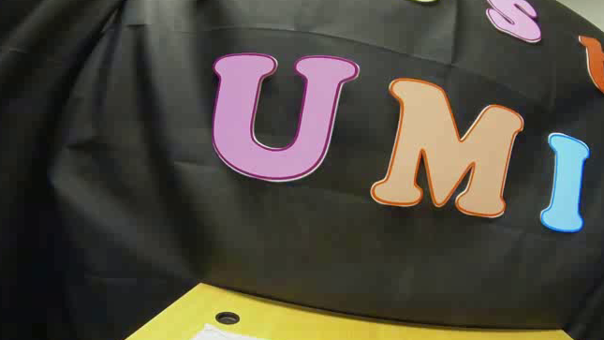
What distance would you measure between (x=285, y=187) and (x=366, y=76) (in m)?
0.332

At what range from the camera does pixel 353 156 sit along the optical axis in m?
0.638

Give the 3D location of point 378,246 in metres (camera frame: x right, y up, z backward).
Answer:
(0.175, -0.195, -0.643)

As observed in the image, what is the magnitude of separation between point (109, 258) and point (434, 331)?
37.46 inches

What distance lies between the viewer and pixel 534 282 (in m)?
0.570

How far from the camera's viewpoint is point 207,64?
667 mm

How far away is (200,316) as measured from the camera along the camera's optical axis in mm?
586

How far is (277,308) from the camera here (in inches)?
26.82

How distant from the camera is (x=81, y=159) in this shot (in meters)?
0.727

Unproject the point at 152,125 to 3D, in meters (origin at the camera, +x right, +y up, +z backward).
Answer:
(-0.381, 0.148, -0.699)

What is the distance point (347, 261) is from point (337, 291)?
0.097 m

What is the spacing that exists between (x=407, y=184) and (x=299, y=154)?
0.808ft

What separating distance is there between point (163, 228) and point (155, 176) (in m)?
0.152

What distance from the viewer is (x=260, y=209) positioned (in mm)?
681

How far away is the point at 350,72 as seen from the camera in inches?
24.38

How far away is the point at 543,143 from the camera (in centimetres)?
55.2

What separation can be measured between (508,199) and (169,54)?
91.7 cm

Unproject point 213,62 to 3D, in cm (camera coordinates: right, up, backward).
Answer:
(-21.2, 30.3, -66.4)
